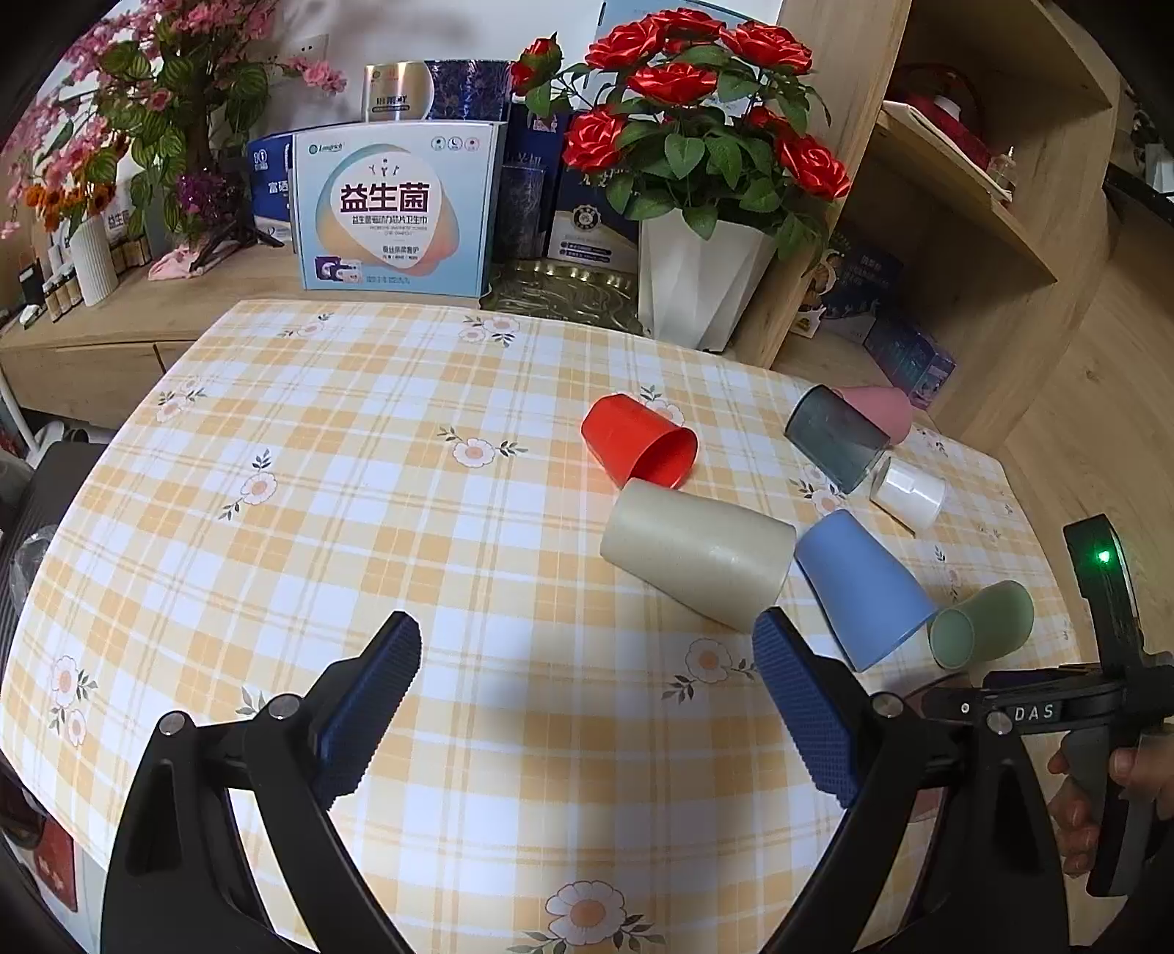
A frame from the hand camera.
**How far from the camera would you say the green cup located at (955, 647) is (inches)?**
10.0 inches

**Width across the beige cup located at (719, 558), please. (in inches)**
2.5 inches

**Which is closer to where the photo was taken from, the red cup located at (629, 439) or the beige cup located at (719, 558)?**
the beige cup

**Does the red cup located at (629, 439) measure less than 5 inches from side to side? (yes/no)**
yes

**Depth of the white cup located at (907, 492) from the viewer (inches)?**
13.8 inches

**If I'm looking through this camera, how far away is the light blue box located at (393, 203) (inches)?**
17.2 inches

